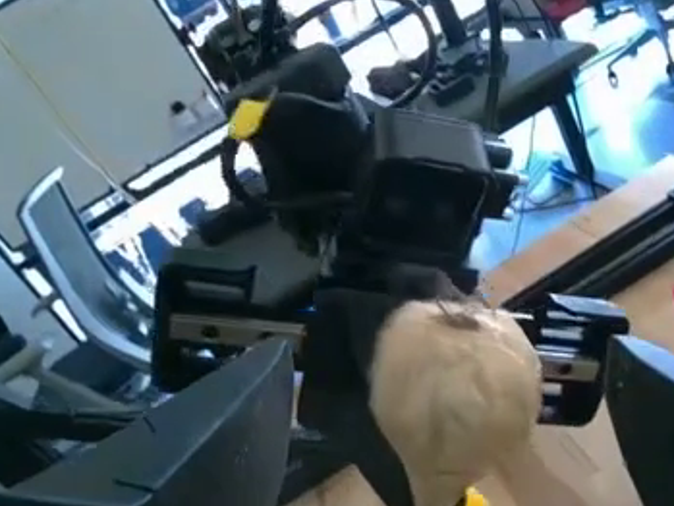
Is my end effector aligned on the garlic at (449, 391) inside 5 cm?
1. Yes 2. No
1. Yes
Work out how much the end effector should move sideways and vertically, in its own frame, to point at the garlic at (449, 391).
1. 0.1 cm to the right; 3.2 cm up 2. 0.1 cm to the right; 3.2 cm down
2. 0.1 cm to the right; 3.2 cm down
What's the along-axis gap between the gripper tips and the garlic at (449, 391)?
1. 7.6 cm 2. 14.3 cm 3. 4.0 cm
3. 4.0 cm
